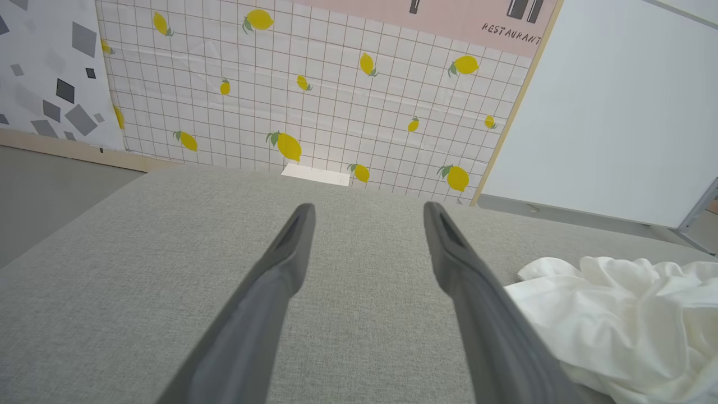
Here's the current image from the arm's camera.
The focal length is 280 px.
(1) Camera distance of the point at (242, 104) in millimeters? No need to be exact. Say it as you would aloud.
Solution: Eight hundred forty millimetres
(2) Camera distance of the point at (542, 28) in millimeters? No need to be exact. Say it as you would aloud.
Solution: Seven hundred twenty-four millimetres
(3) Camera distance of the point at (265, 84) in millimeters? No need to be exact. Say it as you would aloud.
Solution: Eight hundred ten millimetres
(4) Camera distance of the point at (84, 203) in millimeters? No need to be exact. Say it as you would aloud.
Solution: Seven hundred eighty-three millimetres
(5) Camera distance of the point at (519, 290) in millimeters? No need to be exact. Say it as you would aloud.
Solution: Two hundred sixty millimetres
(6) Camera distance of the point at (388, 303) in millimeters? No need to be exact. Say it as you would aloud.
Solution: Two hundred thirty-eight millimetres
